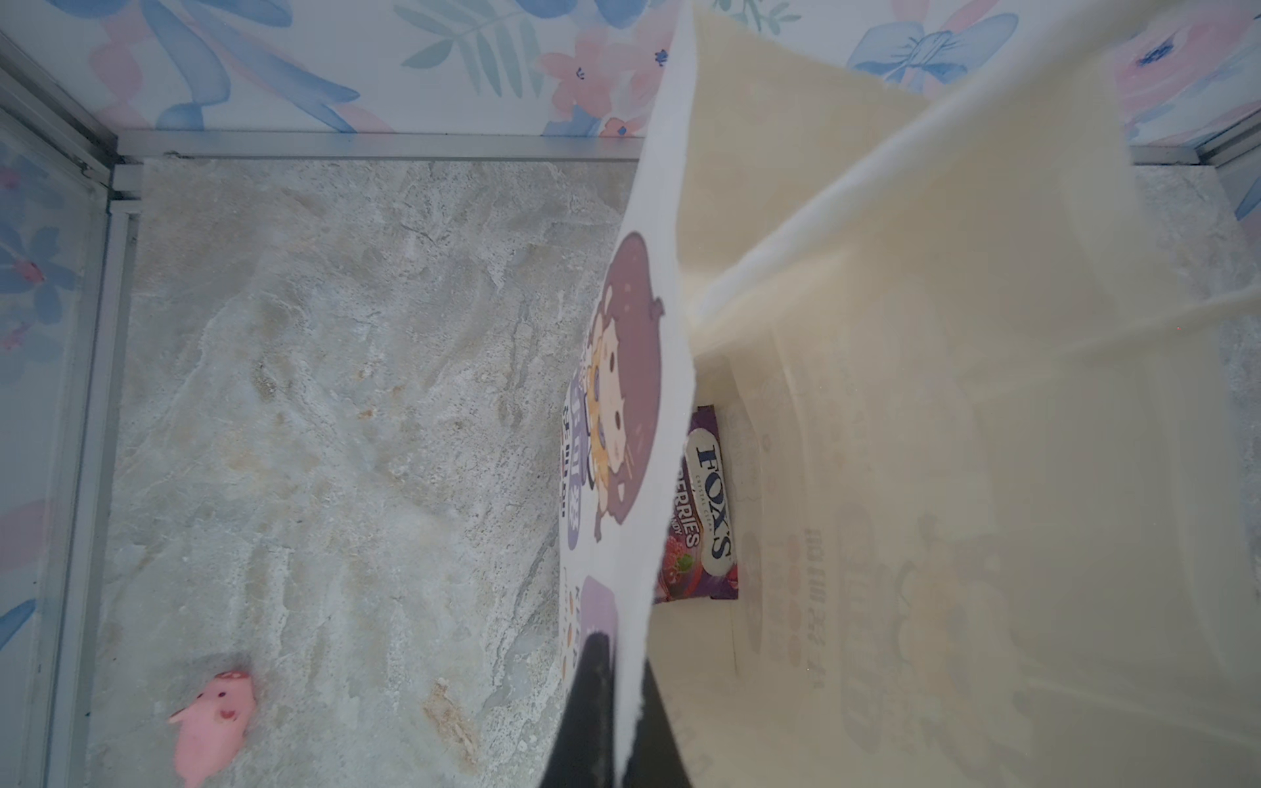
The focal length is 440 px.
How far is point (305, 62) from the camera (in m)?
0.32
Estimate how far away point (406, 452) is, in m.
0.32
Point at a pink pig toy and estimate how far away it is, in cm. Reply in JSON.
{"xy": [212, 720], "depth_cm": 24.5}
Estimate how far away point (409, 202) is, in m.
0.36
